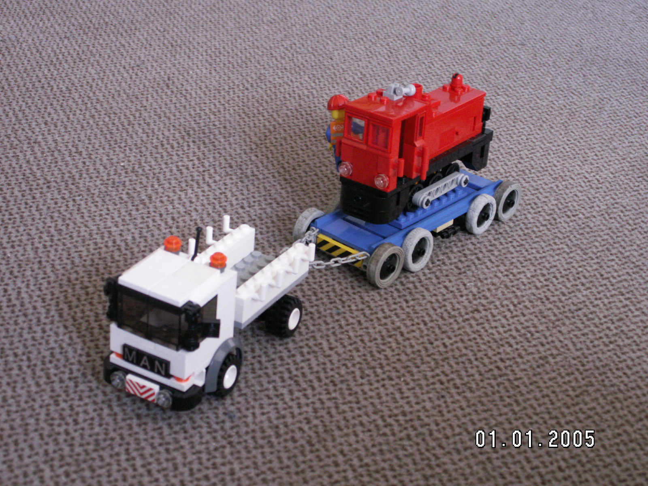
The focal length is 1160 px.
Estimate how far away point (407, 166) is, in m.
0.625
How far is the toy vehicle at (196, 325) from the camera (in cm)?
54.5
